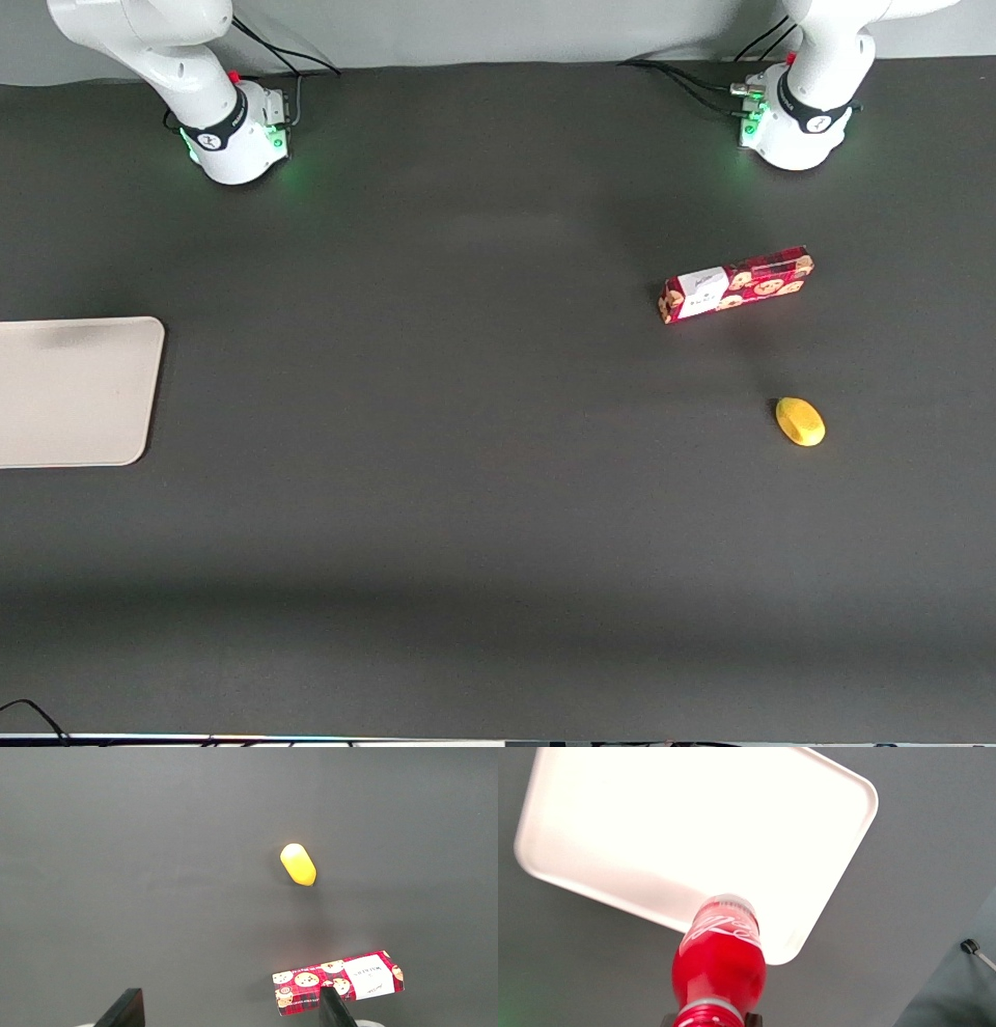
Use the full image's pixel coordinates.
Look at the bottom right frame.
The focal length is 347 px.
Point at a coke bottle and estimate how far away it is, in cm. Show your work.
Position in the image: (717, 952)
Opposite edges: (675, 993), (758, 999)
Size in the image = √((758 − 675)² + (999 − 993)²) = 83 px
Actual size ≈ 4.2 cm
Depth = focal length × actual size / size in the image = 347 × 4.2 / 83 = 17.6 cm
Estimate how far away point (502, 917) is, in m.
0.411
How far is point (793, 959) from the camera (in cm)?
47.2
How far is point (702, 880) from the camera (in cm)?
42.0
